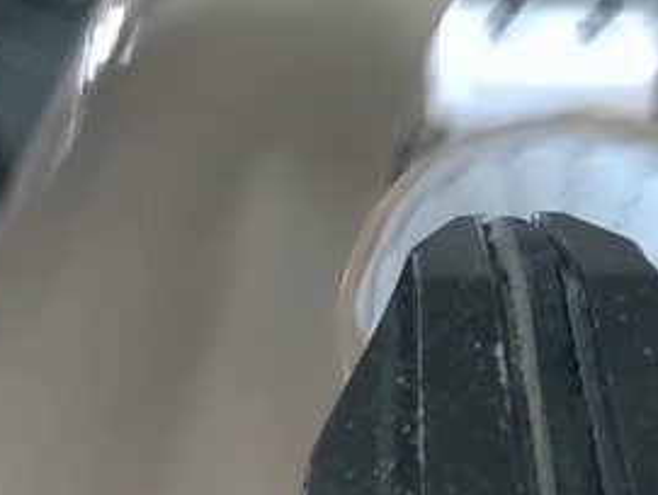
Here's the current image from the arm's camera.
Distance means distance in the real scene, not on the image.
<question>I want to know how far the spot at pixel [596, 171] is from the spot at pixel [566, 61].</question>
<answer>3.0 cm.</answer>
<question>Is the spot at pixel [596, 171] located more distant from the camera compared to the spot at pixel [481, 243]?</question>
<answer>Yes.</answer>
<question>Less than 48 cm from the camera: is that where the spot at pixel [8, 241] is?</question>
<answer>Yes.</answer>
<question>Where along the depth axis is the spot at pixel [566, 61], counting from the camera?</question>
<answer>21.1 cm.</answer>
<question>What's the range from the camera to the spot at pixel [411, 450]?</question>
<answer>6.2 cm.</answer>
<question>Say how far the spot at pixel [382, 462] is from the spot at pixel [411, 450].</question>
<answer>0.2 cm.</answer>
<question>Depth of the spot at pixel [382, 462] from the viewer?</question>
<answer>6.2 cm.</answer>
